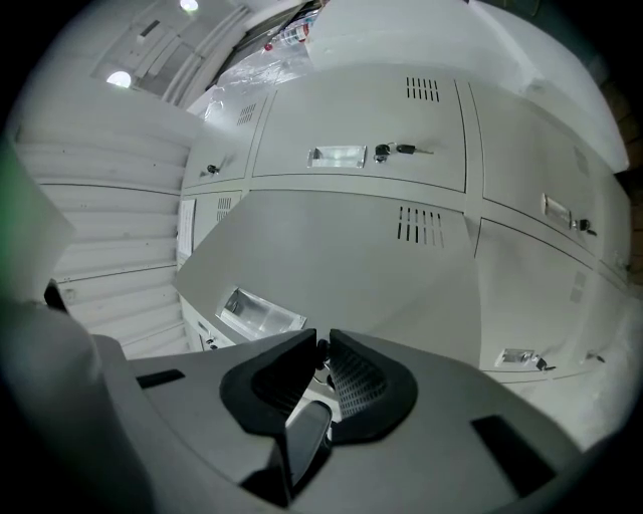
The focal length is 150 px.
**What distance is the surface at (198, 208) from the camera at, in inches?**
It's roughly 16.4 in from the lens.

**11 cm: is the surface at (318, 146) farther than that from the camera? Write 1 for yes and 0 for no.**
1

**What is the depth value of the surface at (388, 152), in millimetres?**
Maybe 185 mm.

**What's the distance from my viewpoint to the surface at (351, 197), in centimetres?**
Somewhere near 23.6 cm.

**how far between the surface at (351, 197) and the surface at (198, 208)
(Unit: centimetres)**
Close to 51.2 cm.

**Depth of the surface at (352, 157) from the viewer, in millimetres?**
Its depth is about 227 mm.

